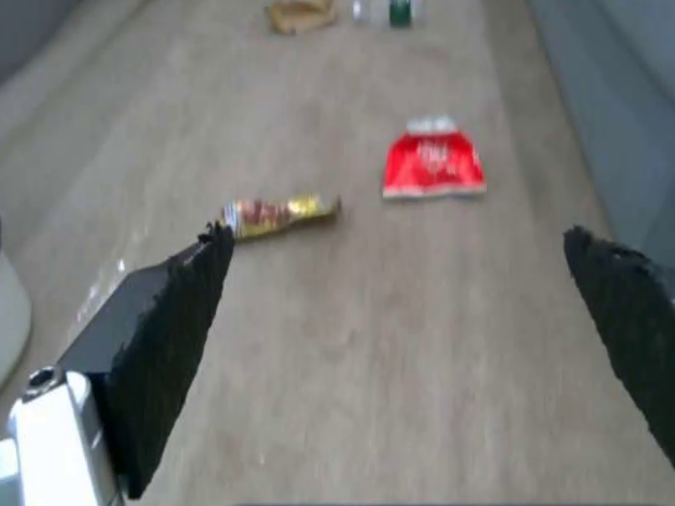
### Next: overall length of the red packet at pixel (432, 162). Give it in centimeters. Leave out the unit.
15

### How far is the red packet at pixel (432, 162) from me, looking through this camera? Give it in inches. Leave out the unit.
25

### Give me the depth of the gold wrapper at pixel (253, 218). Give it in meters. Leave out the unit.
0.62

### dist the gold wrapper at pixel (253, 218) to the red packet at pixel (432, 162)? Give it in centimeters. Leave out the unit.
29

